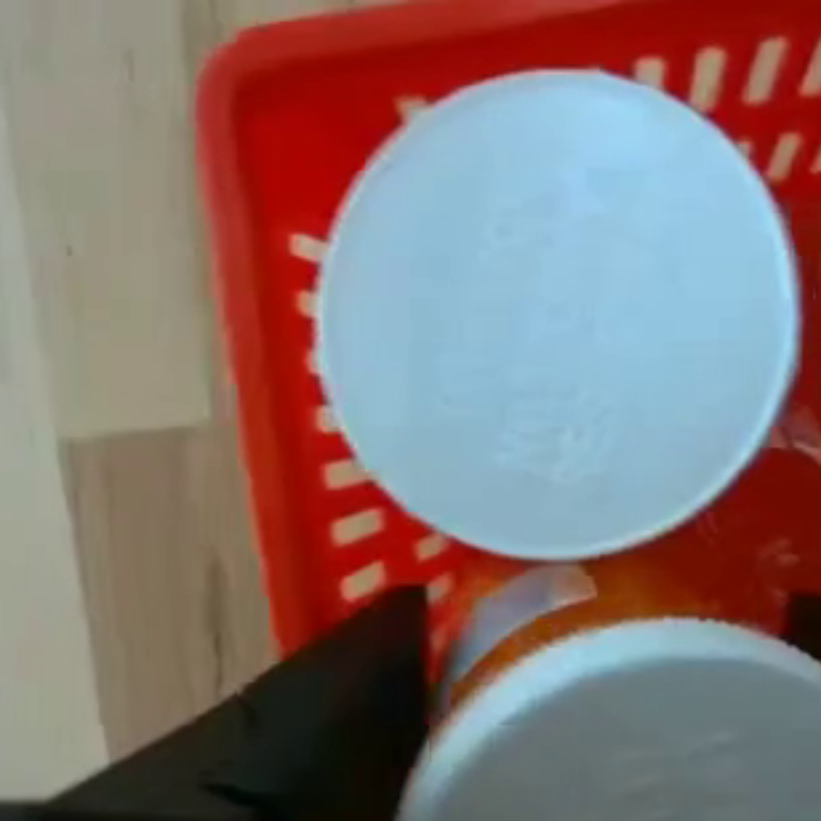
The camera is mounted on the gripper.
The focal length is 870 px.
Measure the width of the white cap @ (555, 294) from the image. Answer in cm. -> 4.4 centimetres.
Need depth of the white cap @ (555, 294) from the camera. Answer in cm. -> 7.8 centimetres.
